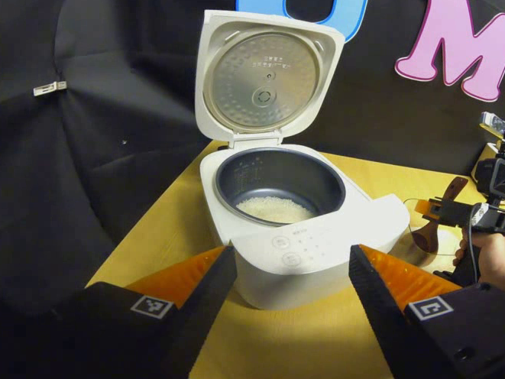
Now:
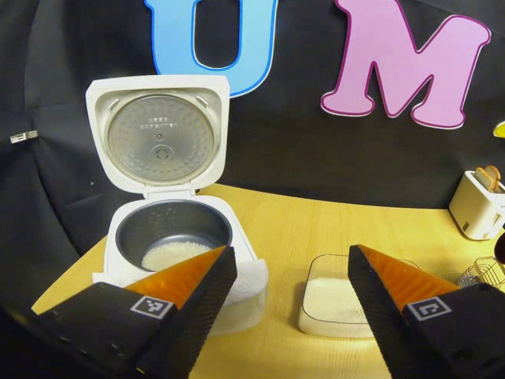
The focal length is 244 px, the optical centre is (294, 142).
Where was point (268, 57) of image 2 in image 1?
[358, 20]
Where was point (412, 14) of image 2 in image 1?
[474, 6]
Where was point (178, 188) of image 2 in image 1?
[266, 135]
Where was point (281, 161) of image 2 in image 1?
[345, 118]
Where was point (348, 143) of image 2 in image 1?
[408, 105]
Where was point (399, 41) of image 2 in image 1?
[463, 25]
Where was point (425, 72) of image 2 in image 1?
[477, 52]
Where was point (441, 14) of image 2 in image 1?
[493, 10]
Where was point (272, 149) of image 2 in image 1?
[340, 106]
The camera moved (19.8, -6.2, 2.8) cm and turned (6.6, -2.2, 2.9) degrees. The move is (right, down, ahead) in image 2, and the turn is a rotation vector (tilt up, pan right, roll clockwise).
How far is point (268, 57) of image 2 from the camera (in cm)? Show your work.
Same point in image 1: (358, 20)
Lens distortion: too large to triangulate
Depth ~ 46.6 cm
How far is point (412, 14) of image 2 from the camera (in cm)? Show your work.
Same point in image 1: (474, 6)
Lens distortion: too large to triangulate
Depth ~ 37.7 cm
